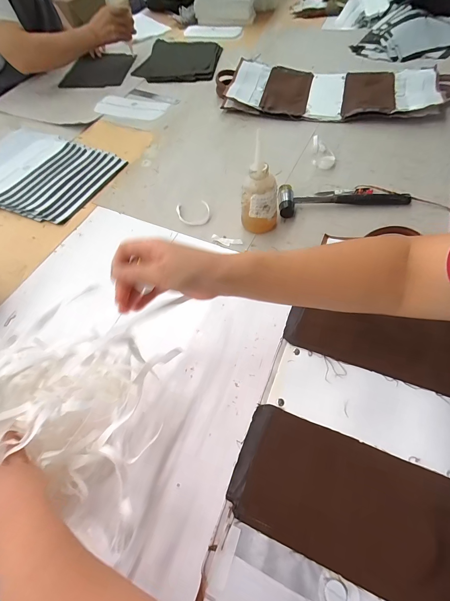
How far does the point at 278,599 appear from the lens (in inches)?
9.99

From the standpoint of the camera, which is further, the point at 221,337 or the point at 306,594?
the point at 221,337

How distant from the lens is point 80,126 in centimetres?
75.5

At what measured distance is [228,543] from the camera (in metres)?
0.279

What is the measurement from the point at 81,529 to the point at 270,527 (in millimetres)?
205

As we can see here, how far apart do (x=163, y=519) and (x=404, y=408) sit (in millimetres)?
308

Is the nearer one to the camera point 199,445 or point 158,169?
point 199,445

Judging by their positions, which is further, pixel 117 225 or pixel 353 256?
pixel 117 225

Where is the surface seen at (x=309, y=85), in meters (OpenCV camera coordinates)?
(0.246, -0.625, 0.801)

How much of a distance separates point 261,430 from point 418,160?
63.2 centimetres

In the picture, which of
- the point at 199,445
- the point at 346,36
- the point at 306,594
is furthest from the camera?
the point at 346,36

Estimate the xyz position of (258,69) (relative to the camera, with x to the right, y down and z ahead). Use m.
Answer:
(0.099, -0.691, 0.826)

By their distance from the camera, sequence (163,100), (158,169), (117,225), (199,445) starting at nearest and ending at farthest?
(199,445) < (117,225) < (158,169) < (163,100)

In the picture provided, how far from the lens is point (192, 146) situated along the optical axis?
68.7 centimetres

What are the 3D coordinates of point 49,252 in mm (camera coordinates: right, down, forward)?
(-340, -94, 533)

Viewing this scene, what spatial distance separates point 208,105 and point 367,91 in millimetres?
426

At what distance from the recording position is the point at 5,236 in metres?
0.556

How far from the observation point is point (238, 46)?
3.360 ft

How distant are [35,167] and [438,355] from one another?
2.930 feet

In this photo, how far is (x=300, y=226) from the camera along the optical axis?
20.90 inches

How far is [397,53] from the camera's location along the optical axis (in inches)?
32.46

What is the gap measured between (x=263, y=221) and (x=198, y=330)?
22.7 cm

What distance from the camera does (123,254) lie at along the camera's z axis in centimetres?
28.7
